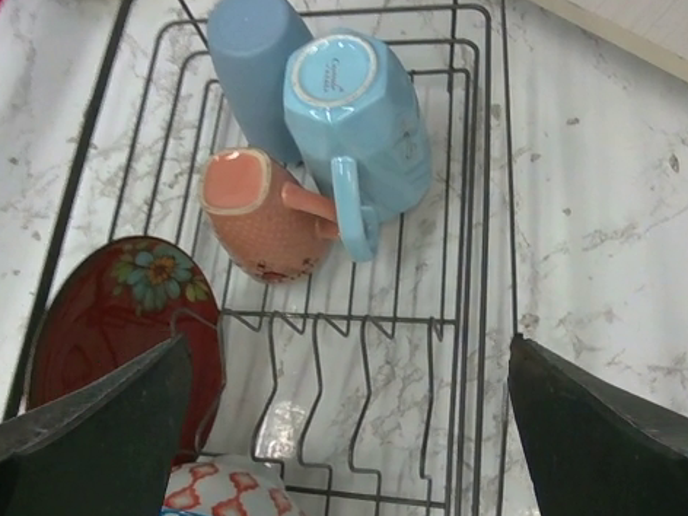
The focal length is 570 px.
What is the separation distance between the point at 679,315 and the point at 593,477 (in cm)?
30.8

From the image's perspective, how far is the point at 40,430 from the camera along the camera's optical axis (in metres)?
0.088

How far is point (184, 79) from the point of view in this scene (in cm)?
50.4

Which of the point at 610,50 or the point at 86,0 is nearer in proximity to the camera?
the point at 610,50

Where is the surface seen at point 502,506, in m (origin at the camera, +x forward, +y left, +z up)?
(0.335, -0.095, -0.149)

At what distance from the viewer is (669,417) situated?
91 mm

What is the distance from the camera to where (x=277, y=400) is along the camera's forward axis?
38.6 cm

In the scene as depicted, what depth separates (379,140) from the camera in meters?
0.310

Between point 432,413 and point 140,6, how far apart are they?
459mm

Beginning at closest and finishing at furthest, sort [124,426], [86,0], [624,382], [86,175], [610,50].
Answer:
[124,426] → [624,382] → [610,50] → [86,175] → [86,0]

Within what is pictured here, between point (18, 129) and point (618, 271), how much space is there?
0.518m

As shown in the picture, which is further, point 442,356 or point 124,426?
point 442,356

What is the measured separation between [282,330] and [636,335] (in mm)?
234

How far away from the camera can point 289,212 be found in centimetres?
33.4

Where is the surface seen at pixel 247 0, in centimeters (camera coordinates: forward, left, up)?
(34.2, 5.7, 15.3)

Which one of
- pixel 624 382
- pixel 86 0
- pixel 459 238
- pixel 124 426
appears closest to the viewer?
pixel 124 426

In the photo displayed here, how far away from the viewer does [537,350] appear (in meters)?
0.129

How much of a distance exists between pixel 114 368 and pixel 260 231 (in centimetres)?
10.9

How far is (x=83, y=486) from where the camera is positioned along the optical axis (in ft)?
0.297

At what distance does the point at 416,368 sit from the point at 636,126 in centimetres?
23.3

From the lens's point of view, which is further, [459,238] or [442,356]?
[459,238]

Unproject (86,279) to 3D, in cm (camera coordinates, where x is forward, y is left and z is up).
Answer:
(28.7, 12.9, -1.1)

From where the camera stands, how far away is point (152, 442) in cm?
12.0
